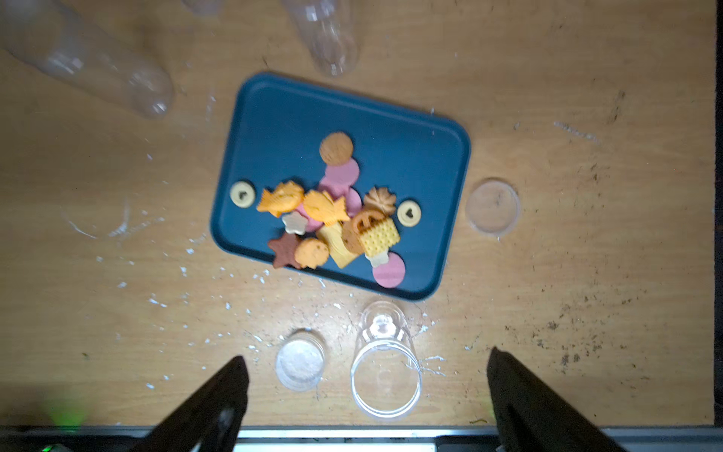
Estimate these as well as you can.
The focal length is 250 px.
- pixel of the cookies: (332, 211)
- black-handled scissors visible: no
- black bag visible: no
- pixel of the blue tray: (273, 118)
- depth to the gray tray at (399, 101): can't see any gray tray
